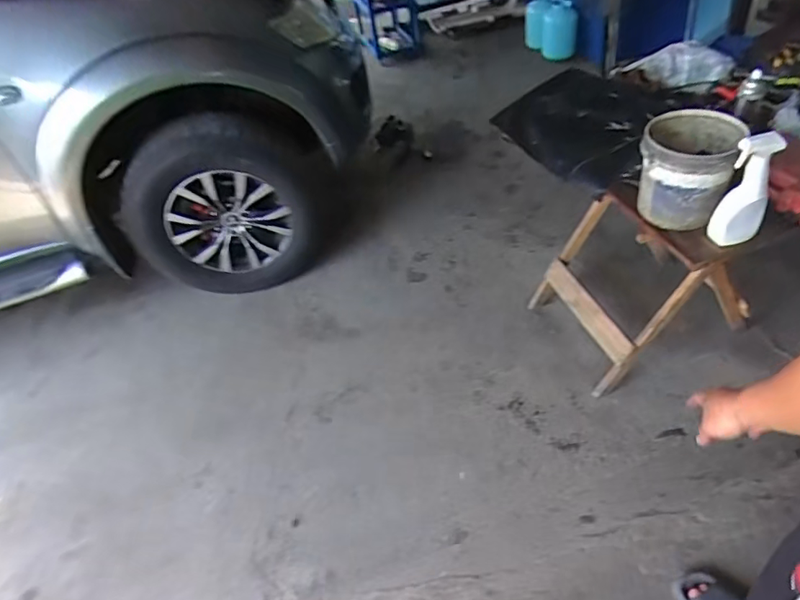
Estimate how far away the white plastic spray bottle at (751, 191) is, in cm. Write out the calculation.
Edges: (770, 131), (725, 246)
Actual size: about 25.1 cm
Size in the image = sqrt((770 - 725)^2 + (246 - 131)^2) = 123 px
Focal length: about 500 px
Depth = focal length * actual size / size in the image = 500 * 25.1 / 123 = 102.0 cm
